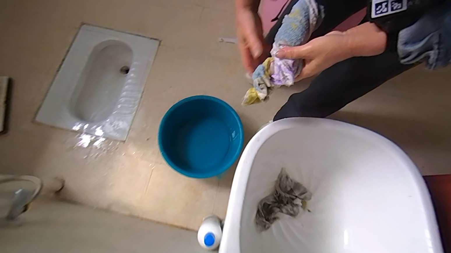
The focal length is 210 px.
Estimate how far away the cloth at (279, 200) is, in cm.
65.5
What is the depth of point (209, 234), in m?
0.718
